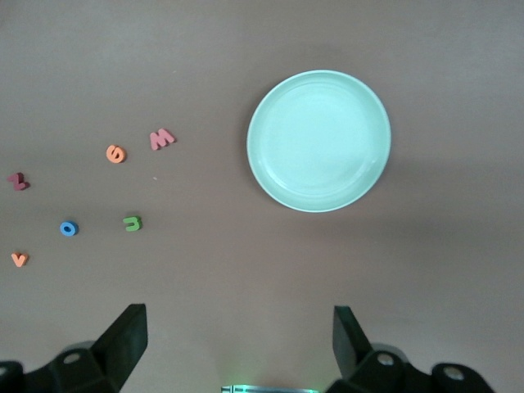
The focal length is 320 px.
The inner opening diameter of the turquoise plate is 7 inches.
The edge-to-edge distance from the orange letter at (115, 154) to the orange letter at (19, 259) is 9 inches.
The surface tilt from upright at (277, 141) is 84°.
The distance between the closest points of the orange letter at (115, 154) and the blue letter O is 5 inches.
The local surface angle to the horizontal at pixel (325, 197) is 32°.
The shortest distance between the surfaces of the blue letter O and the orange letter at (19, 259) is 3 inches.
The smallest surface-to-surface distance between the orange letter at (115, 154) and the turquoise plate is 7 inches.
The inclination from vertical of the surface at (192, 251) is 90°.
